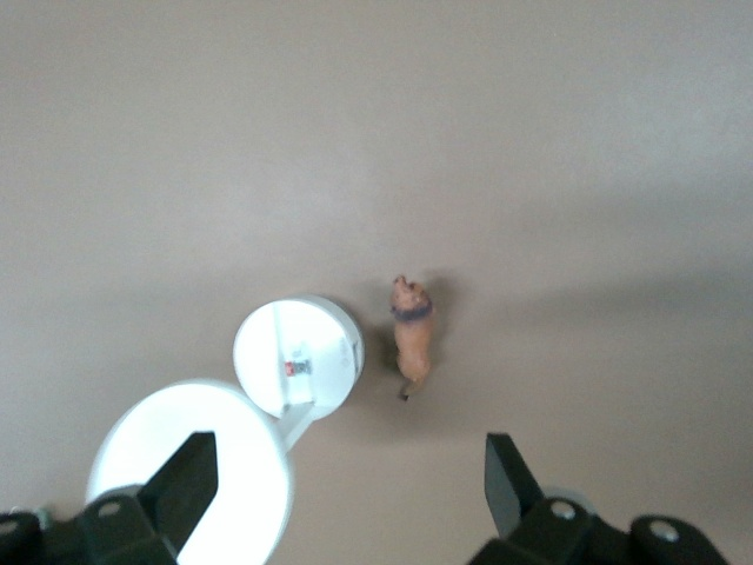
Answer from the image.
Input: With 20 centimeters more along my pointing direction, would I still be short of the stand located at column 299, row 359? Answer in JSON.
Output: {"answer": true}
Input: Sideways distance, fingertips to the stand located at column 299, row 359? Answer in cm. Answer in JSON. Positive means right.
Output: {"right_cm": -7}
